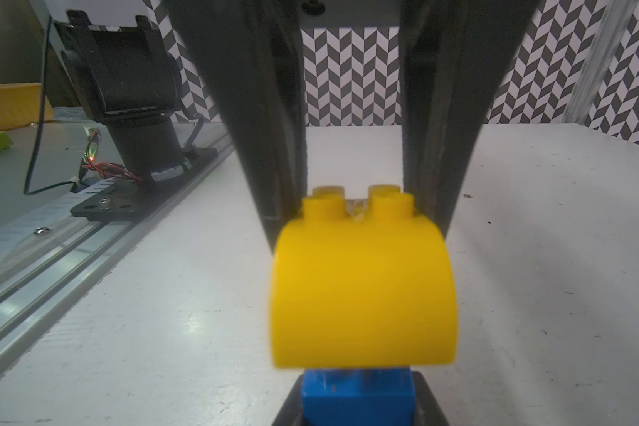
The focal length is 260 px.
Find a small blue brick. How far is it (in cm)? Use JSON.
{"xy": [341, 412], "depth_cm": 7.0}
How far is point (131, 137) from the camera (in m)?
0.264
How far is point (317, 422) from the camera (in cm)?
7.2
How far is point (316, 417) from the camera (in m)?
0.071
